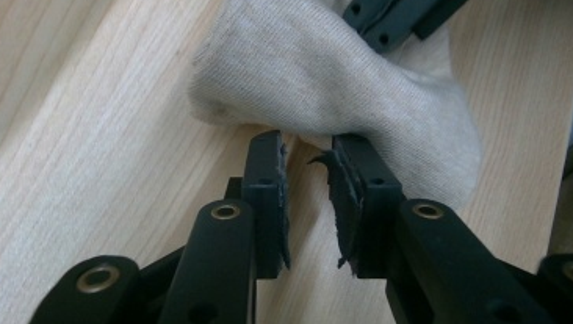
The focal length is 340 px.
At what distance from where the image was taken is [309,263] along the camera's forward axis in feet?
0.38

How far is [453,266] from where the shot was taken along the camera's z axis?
0.189 ft

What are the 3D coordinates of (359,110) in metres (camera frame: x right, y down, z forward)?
(0.020, -0.014, 0.094)

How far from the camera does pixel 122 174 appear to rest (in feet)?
0.37

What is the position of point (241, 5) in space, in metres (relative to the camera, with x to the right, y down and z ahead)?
(-0.012, -0.042, 0.090)

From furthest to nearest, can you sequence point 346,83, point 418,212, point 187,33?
1. point 187,33
2. point 346,83
3. point 418,212

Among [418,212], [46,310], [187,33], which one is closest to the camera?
[46,310]

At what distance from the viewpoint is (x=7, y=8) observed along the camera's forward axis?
11.7 centimetres

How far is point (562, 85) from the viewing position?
0.15 meters

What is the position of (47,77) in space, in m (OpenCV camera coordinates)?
(-0.081, -0.029, 0.114)

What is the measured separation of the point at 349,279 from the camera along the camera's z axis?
11.7 centimetres

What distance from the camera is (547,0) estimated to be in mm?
159

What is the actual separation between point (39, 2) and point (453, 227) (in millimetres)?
149

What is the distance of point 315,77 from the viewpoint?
9.9cm

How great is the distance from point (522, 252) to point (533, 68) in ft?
0.27

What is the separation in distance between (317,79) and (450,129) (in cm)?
4.1

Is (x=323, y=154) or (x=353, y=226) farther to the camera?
(x=323, y=154)

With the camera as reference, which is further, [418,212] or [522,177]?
[522,177]

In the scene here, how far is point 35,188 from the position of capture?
0.11 metres

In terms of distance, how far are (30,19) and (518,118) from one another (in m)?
0.19

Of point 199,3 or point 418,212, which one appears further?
point 199,3

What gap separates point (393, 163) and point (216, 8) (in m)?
0.09
